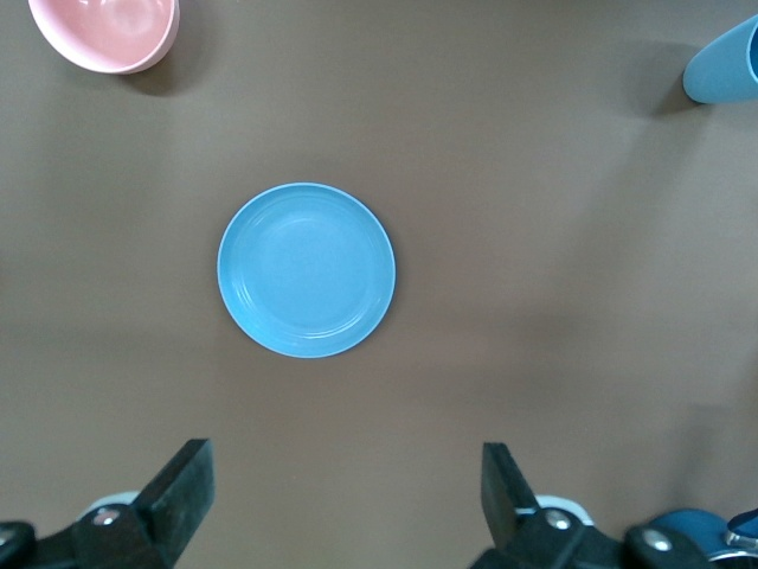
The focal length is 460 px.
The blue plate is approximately 20.3 cm in width.
